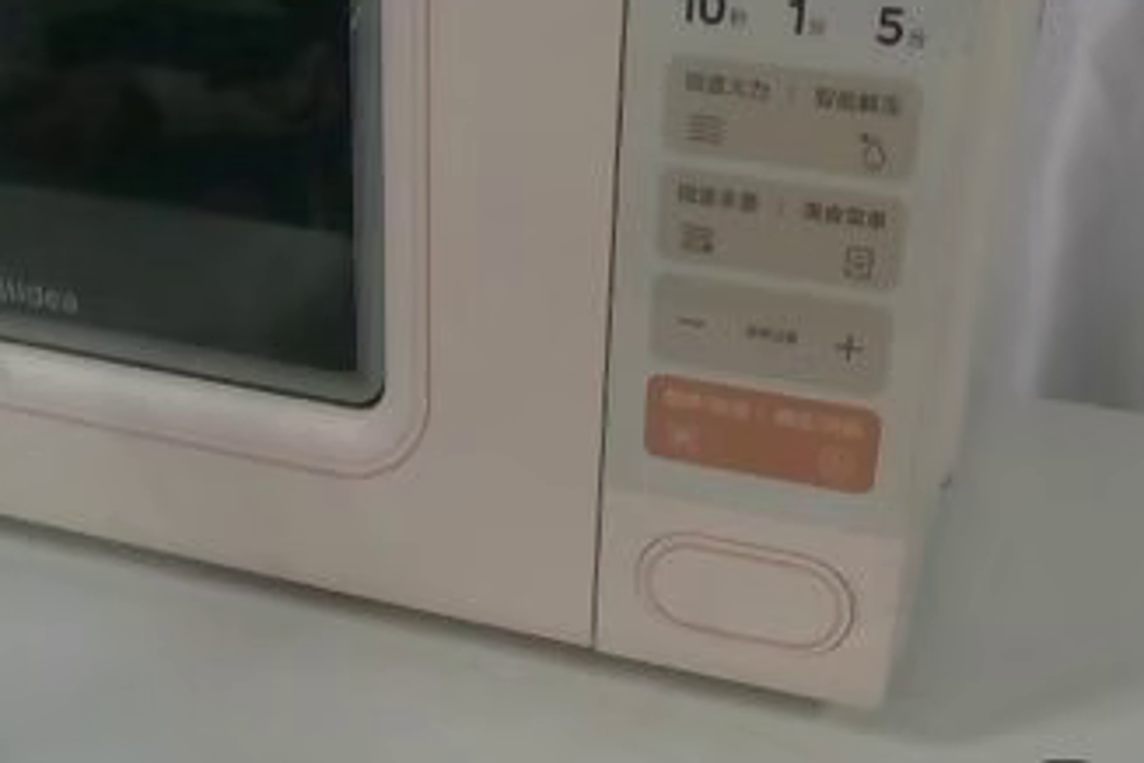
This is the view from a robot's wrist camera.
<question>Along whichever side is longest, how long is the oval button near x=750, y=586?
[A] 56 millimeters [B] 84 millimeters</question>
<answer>A</answer>
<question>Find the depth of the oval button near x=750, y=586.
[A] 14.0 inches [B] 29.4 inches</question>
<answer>A</answer>
